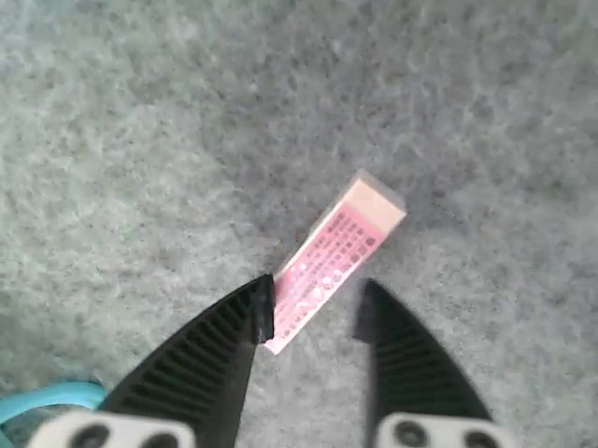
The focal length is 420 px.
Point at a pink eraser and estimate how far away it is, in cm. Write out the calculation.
Location: (341, 246)
Endpoints: (301, 246), (344, 281)
Span in pixels = √((344 − 301)² + (281 − 246)²) = 55 px
Actual span ≈ 1.8 cm
Depth = focal length × actual span / span in pixels = 420 × 1.8 / 55 = 13.7 cm
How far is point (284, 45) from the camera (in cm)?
10.9
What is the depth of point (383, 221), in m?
0.12
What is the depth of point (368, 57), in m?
0.11
